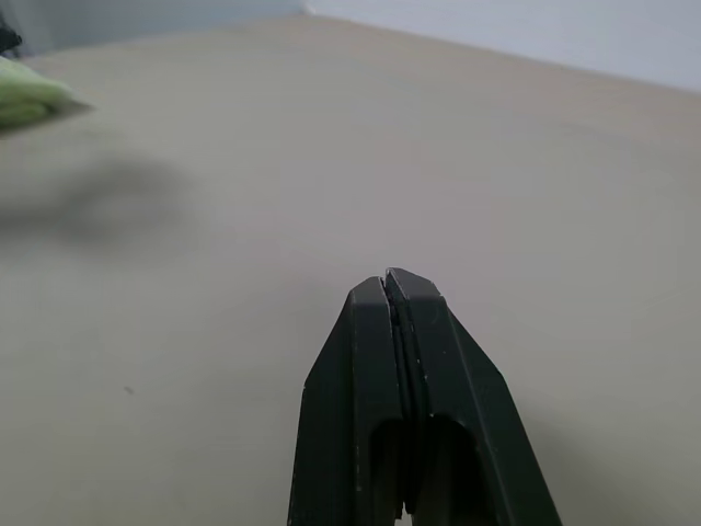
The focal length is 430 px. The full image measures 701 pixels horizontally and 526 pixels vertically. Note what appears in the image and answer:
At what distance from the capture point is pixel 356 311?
73mm

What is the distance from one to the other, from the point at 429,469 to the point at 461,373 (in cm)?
1.4

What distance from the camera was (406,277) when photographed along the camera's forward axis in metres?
0.088

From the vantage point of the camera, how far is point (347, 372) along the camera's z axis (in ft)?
0.215

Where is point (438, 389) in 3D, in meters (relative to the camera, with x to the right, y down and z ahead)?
(0.013, 0.018, 0.061)

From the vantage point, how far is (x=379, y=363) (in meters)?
0.064

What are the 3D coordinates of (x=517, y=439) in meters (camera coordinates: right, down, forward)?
(0.023, 0.024, 0.058)

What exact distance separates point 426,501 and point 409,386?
17 mm

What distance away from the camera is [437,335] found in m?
0.068

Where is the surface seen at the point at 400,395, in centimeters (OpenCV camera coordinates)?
(0.8, 1.9, 6.1)

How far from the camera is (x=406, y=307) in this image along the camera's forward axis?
0.074m

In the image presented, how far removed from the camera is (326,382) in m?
0.064

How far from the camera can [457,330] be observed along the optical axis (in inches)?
2.81

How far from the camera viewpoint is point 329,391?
63 millimetres
